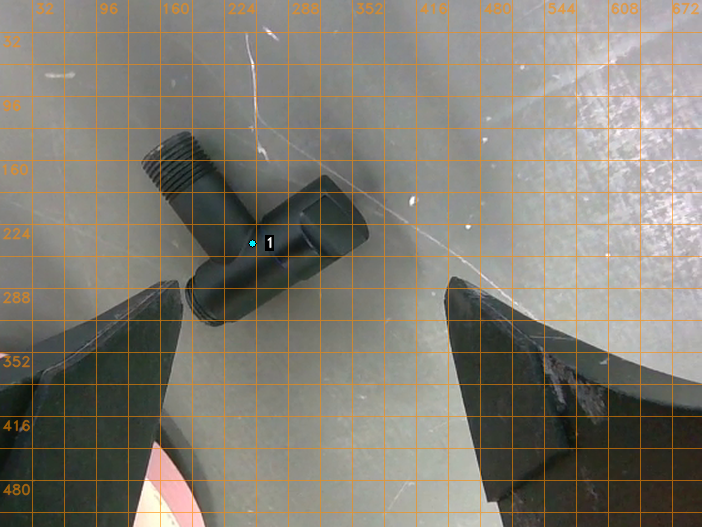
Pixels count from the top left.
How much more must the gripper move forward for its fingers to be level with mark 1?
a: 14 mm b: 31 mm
a
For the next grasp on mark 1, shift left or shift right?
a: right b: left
b
